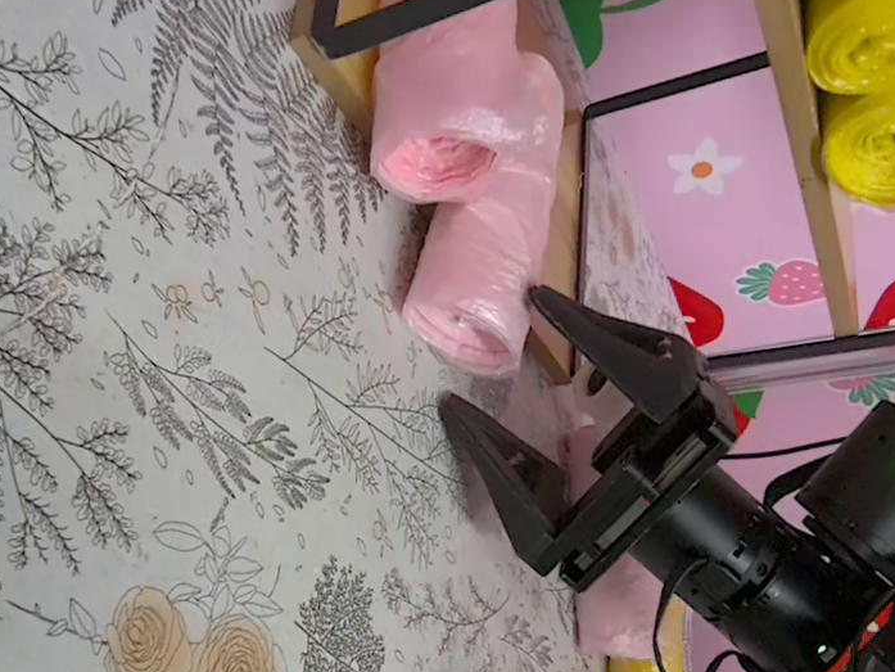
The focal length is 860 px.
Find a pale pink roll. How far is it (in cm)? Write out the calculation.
Position in the image: (477, 275)
Edges: (429, 230), (542, 265)
Size in pixels = √((542 − 429)² + (265 − 230)²) = 118 px
Physical size ≈ 5.4 cm
Depth = focal length × physical size / size in pixels = 860 × 5.4 / 118 = 39.4 cm
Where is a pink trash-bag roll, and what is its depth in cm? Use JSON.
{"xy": [460, 120], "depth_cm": 33.9}
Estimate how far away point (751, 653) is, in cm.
38.2
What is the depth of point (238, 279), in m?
0.297
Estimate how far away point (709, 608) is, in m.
0.379
